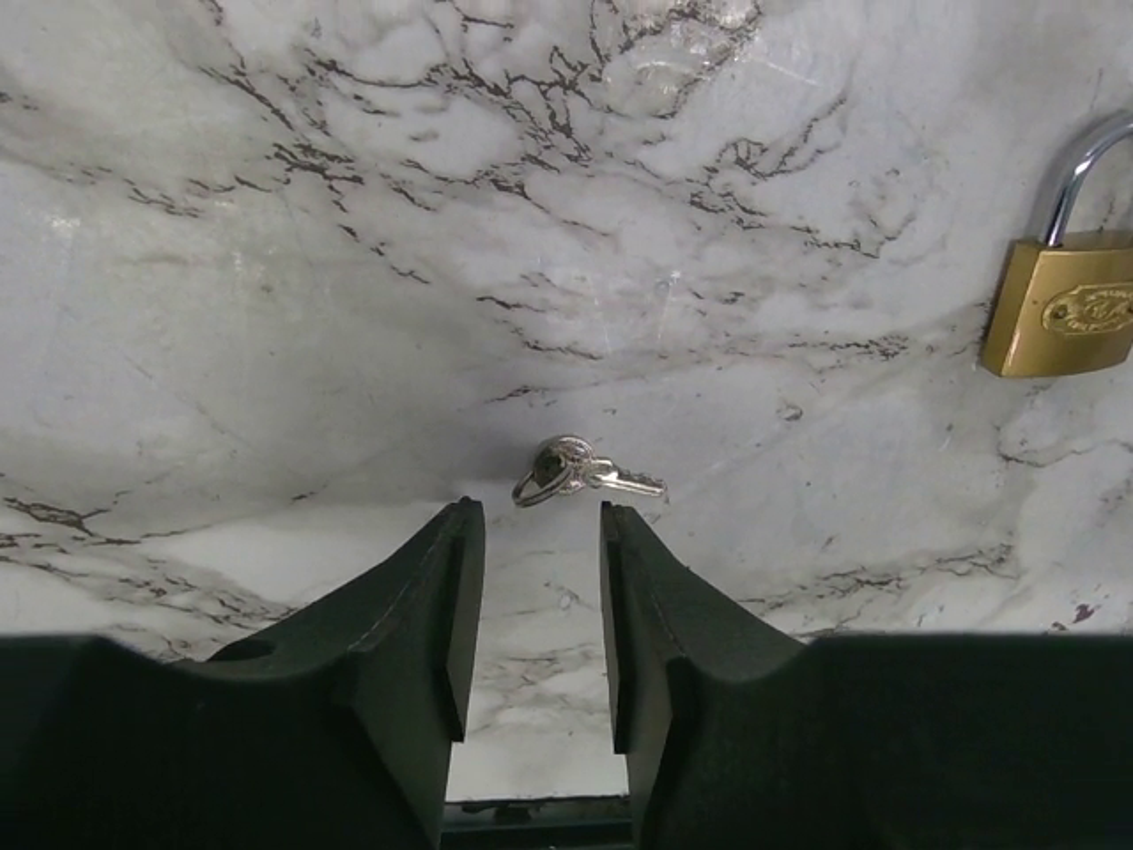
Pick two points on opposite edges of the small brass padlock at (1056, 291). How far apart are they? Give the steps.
Real size ≈ 4.8 cm
Opposite edges: (1056, 162), (1056, 374)
Size in the image = 374 - 162 = 212 px
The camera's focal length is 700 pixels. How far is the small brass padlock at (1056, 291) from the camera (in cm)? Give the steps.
Depth = focal length × real size / size in the image = 700 × 4.8 / 212 = 15.8 cm
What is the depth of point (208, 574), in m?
0.16
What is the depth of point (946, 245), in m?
0.15
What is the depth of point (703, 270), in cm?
14.5
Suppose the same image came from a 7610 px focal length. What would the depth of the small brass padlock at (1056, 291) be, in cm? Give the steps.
Depth = focal length × real size / size in the image = 7610 × 4.8 / 212 = 172.3 cm
